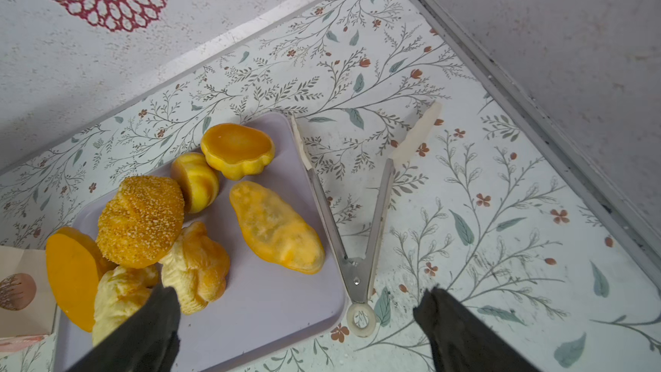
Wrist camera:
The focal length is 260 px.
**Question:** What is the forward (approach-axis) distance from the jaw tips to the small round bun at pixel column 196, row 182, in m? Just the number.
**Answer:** 0.195

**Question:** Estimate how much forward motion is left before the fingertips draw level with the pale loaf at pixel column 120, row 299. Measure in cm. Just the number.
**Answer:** 12.4

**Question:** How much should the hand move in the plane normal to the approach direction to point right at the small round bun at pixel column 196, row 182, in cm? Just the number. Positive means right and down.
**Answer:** (-12.5, 7.1)

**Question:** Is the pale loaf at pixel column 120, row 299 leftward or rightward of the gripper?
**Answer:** left

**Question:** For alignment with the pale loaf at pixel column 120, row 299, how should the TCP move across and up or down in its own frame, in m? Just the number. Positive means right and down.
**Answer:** (-0.199, 0.167)

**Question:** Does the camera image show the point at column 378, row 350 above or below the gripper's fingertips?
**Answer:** below

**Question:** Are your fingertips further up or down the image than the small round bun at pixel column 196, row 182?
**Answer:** down

